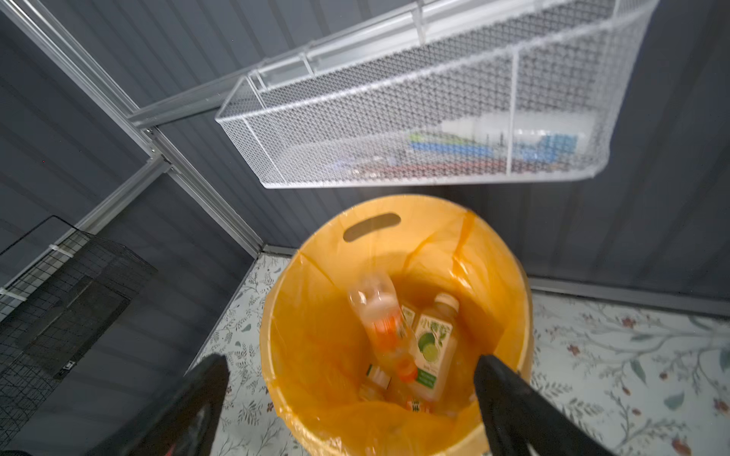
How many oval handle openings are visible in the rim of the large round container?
One oval handle opening is visible.
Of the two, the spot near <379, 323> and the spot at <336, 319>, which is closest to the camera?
the spot near <379, 323>
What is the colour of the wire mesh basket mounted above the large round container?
White
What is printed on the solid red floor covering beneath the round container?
The floor covering is not solid red; it is a pale surface with a pattern of leaves and flowers.
